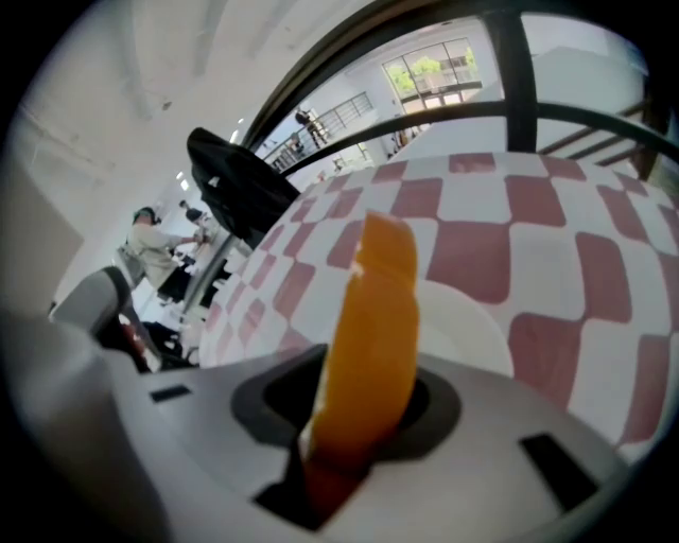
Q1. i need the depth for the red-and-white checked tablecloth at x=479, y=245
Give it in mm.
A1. 121 mm

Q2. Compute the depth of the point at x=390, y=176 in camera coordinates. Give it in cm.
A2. 24.8 cm

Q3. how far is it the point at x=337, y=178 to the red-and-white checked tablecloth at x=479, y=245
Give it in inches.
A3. 13.6 in

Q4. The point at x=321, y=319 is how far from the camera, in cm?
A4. 17.6 cm

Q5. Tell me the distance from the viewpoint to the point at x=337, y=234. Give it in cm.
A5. 24.0 cm

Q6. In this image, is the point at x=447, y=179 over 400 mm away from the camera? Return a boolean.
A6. false

